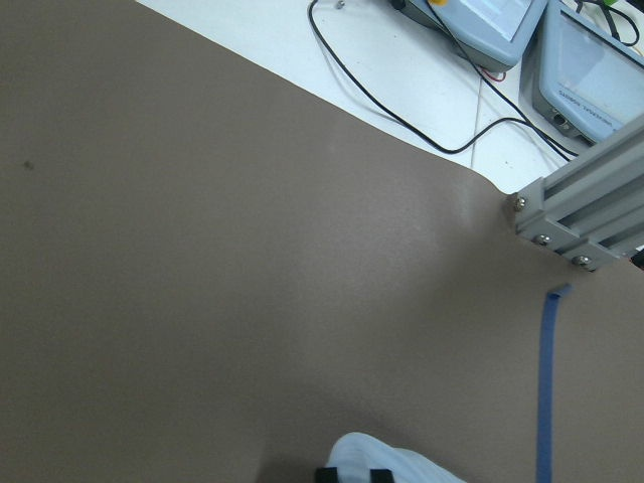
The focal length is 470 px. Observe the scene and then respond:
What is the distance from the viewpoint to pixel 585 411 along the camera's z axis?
0.26 metres

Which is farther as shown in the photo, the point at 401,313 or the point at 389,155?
the point at 389,155

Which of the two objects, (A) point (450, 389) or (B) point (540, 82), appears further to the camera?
(B) point (540, 82)

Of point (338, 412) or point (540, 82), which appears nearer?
point (338, 412)

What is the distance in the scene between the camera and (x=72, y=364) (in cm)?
17.3

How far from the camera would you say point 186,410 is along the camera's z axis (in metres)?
0.18

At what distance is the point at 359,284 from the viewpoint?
9.32 inches

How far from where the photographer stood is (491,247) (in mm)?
283

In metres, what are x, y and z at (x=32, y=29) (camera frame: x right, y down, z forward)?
(-0.139, -0.103, 0.223)

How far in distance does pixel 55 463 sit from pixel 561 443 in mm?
236

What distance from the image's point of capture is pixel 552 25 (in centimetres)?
60.5

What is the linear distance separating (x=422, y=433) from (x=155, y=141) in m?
0.19

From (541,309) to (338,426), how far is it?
152 mm

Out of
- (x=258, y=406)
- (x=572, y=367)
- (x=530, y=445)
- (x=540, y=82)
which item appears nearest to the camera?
(x=258, y=406)

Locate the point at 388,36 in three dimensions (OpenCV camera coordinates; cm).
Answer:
(7.2, -22.5, 50.8)

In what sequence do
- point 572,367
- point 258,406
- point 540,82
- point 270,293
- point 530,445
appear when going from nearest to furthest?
point 258,406 < point 270,293 < point 530,445 < point 572,367 < point 540,82

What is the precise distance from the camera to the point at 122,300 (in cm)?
18.9

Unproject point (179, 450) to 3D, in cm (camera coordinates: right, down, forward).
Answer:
(-5.4, 7.7, 17.5)

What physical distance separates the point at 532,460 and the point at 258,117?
0.23 m

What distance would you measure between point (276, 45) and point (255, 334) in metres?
0.32

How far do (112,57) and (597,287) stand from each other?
0.32 meters

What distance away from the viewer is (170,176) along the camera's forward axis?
0.22 m

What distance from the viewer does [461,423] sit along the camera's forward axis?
227 millimetres
